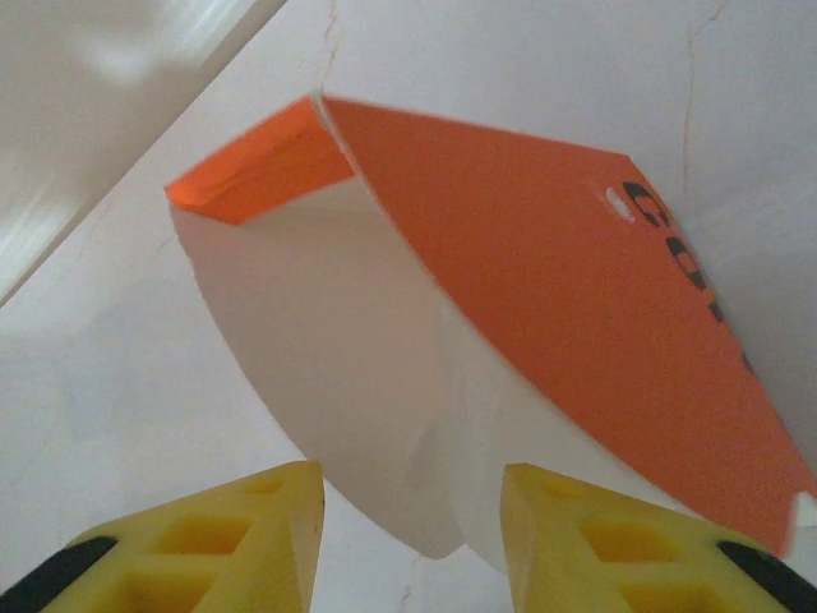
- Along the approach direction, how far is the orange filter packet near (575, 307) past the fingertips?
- About 0.9 cm along the axis.
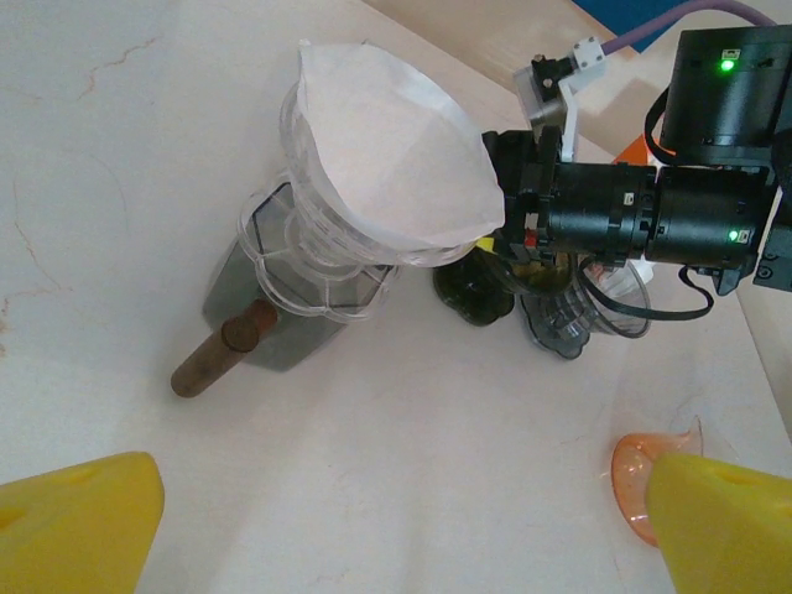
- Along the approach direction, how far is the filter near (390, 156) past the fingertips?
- About 13.4 cm along the axis.
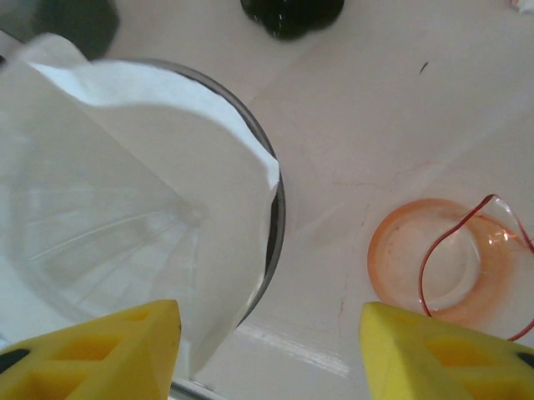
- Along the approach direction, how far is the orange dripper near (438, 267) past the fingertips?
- About 15.5 cm along the axis.
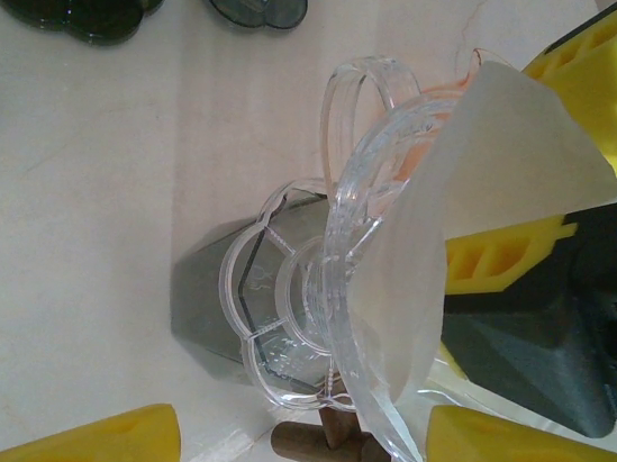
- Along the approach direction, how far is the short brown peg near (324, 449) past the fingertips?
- About 8.0 cm along the axis.
